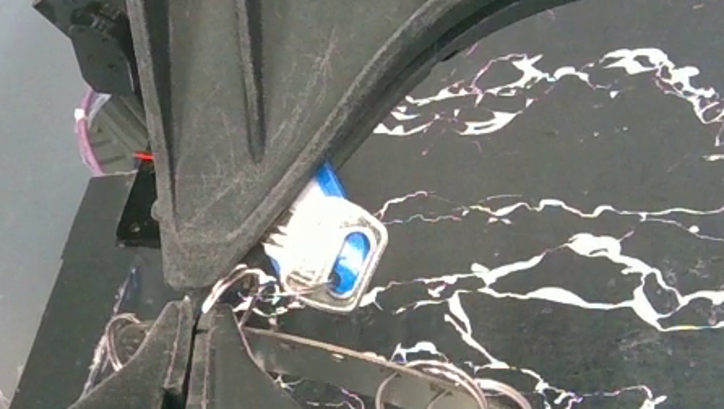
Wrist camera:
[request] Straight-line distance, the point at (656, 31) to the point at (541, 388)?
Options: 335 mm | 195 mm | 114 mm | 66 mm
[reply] 195 mm
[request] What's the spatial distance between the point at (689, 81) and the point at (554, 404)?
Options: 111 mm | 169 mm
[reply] 169 mm
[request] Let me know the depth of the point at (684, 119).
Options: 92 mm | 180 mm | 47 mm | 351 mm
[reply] 351 mm
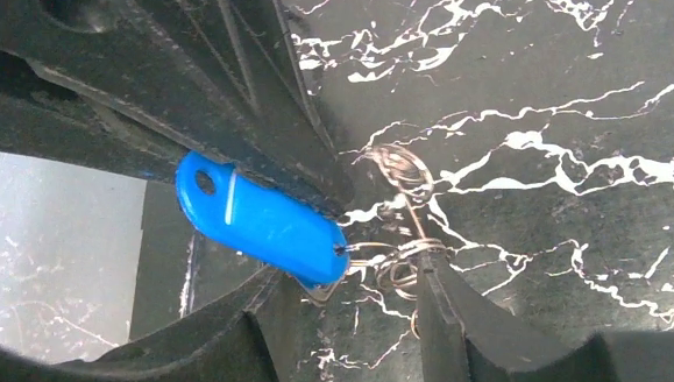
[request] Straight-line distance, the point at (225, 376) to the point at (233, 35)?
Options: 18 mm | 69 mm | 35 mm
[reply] 69 mm
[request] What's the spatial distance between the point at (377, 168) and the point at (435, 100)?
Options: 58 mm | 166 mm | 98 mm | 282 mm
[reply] 58 mm
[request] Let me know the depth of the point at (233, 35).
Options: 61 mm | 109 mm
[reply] 109 mm
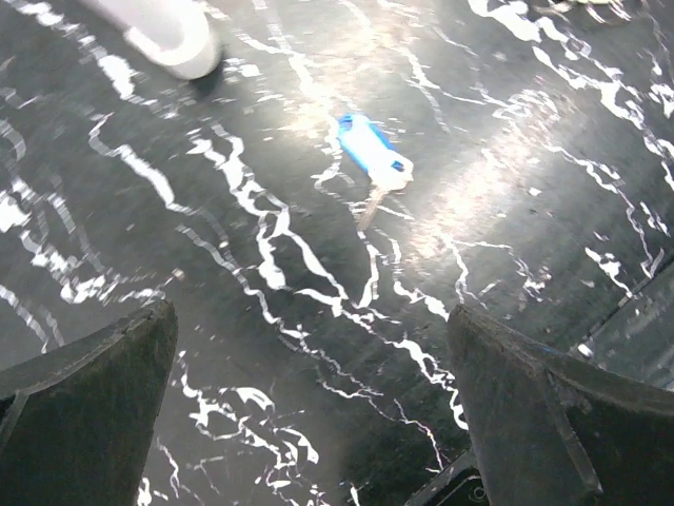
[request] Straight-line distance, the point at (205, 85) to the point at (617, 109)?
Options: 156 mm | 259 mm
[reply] 259 mm
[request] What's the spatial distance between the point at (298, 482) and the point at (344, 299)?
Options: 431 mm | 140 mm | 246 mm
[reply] 140 mm
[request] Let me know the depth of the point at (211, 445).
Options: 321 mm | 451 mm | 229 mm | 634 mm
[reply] 321 mm
